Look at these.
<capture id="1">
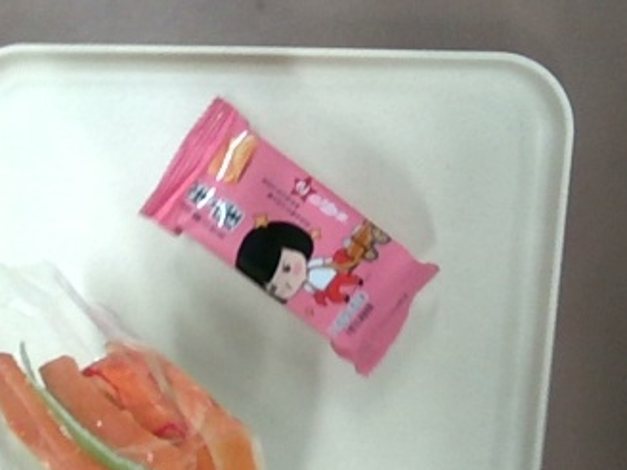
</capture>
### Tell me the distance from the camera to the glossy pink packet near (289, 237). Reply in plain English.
The distance between the lens and the glossy pink packet near (289, 237) is 30.5 centimeters.

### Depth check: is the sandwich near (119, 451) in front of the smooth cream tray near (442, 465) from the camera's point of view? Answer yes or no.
Yes.

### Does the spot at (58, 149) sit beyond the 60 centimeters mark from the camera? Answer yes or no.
No.

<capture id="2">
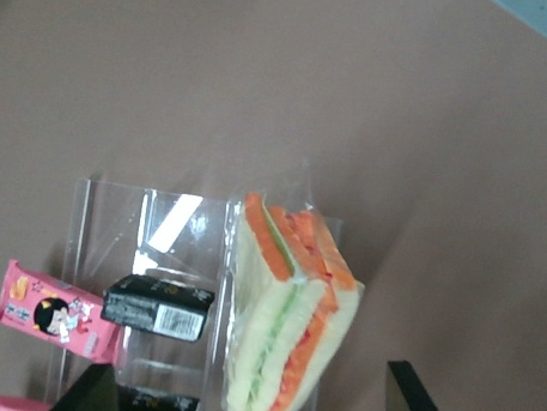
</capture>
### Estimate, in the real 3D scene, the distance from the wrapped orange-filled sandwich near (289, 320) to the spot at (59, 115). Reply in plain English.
The distance of the wrapped orange-filled sandwich near (289, 320) from the spot at (59, 115) is about 36.8 centimeters.

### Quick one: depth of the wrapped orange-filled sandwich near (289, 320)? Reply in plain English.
Relative to the camera, the wrapped orange-filled sandwich near (289, 320) sits at a depth of 22.8 centimeters.

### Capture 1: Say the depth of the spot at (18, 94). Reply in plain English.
The image puts the spot at (18, 94) at a depth of 32.0 centimeters.

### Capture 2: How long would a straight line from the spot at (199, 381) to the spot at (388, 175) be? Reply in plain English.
Measured point to point, the spot at (199, 381) and the spot at (388, 175) are 28.2 centimeters apart.

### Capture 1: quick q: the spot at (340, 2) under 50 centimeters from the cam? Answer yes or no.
Yes.

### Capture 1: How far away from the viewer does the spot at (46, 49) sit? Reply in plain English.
The image puts the spot at (46, 49) at a depth of 31.8 centimeters.

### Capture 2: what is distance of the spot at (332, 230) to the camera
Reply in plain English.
The distance from the camera to the spot at (332, 230) comes out to 46.5 centimeters.

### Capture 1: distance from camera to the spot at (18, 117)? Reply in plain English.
Looking through the camera, the spot at (18, 117) is about 32.1 centimeters away.

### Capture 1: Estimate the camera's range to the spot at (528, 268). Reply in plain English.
In camera coordinates, the spot at (528, 268) has a depth of 34.7 centimeters.

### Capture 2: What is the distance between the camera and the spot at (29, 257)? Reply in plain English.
The estimated depth of the spot at (29, 257) from the camera is 47.5 centimeters.

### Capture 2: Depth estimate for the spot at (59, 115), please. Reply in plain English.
The spot at (59, 115) is at a depth of 47.6 centimeters.

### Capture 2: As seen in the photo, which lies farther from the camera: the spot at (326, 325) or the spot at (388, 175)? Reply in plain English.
Of the spot at (326, 325) and the spot at (388, 175), the one with the larger depth is the spot at (388, 175).

